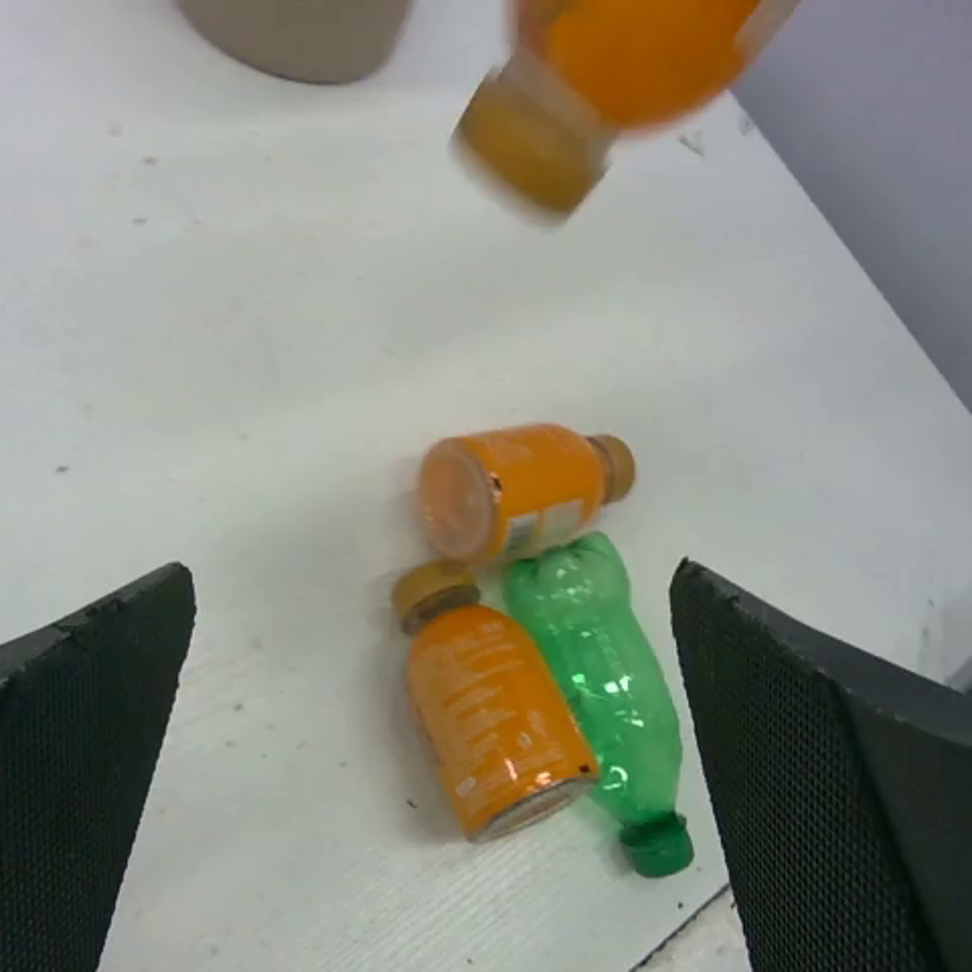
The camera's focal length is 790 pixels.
Which way is the green bottle at (568, 596) from the fingertips, left or right, and how far, in centimetres? -> right: 5.6
If the hand keeps moving straight where it points, how far until the fingertips are level with the stubby orange bottle at (600, 71), in centimetres? Just the number. -> 11.1
Along the approach axis only, how far from the fingertips to the green bottle at (568, 596), in centimetres? Just the number. -> 12.7
Looking at the image, how far left or right of the fingertips is the stubby orange bottle at (600, 71), in centimetres? -> right: 4.0
